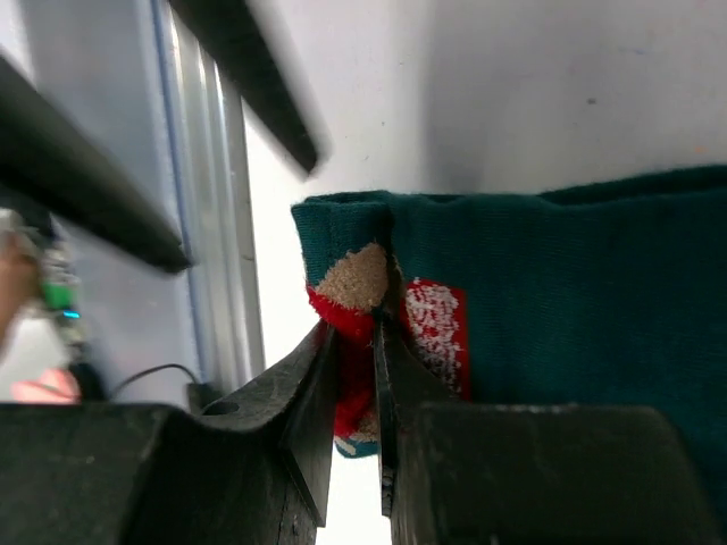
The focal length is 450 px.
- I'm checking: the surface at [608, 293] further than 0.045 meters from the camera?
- Yes.
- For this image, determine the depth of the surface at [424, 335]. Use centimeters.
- 11.9 centimeters.
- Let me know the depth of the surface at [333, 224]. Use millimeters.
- 123 millimeters.
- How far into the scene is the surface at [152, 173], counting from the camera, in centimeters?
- 29.4 centimeters.
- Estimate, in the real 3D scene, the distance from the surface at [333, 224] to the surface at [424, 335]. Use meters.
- 0.039 meters.
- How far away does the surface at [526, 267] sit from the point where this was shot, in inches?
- 3.9 inches.
